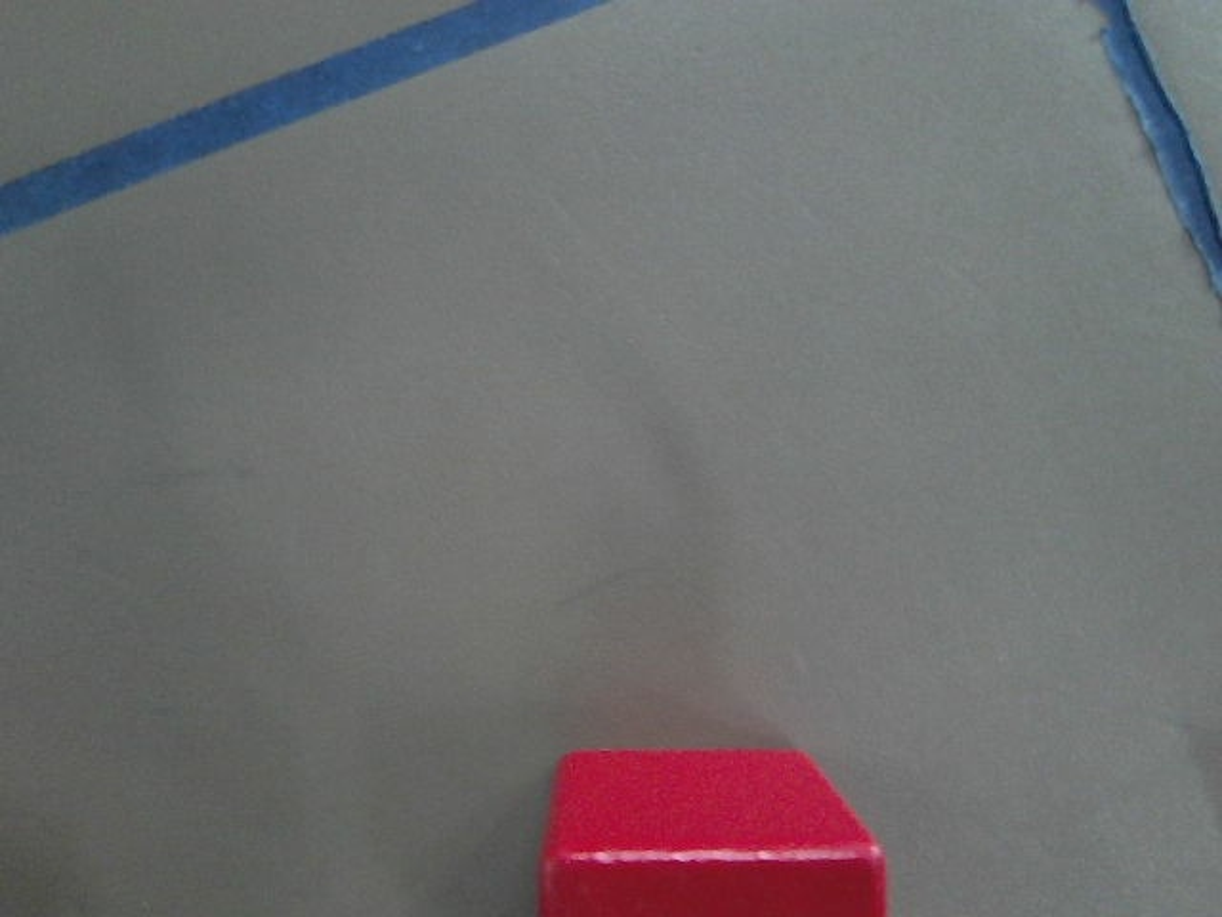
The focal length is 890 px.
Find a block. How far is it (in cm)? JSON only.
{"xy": [718, 831], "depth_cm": 13.4}
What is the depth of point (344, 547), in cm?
17.8
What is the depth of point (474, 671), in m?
0.177
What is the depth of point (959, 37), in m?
0.183
